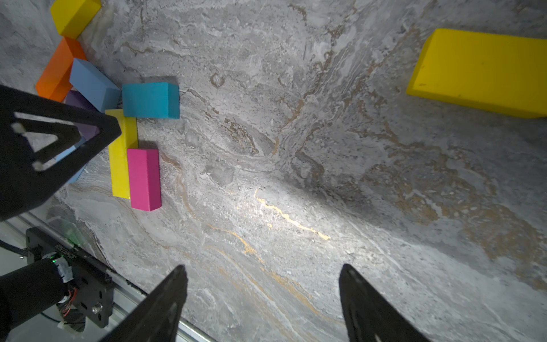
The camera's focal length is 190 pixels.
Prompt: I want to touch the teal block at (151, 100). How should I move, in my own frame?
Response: Go 10.8cm left, 6.0cm up and 12.3cm forward.

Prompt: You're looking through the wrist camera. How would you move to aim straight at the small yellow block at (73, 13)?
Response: Shift 20.9cm left and 13.4cm up.

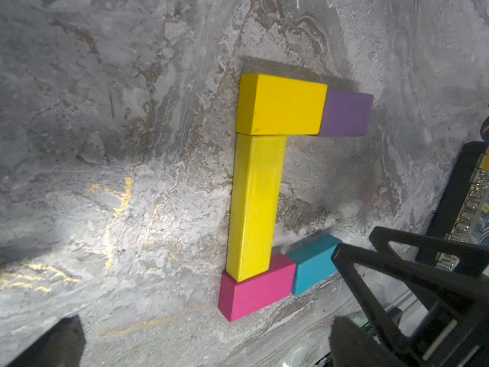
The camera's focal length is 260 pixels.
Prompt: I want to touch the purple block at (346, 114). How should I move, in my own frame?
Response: Go 9.9cm right, 4.6cm up and 12.5cm forward.

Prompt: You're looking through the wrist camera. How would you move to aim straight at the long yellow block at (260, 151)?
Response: Shift 3.1cm right and 3.6cm up.

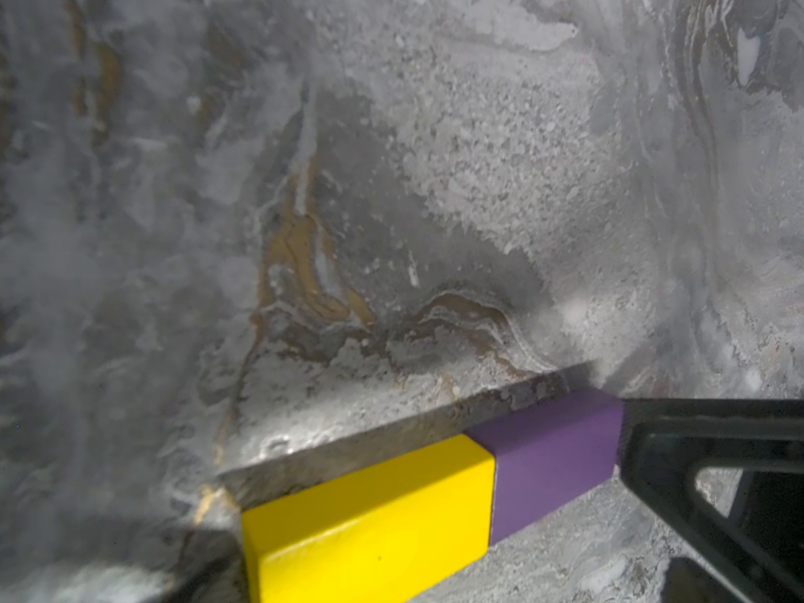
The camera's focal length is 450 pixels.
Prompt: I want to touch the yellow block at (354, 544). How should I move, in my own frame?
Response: Go 2.1cm left, 0.9cm up and 0.3cm forward.

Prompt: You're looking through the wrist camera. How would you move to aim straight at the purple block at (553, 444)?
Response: Shift 2.9cm right and 0.2cm up.

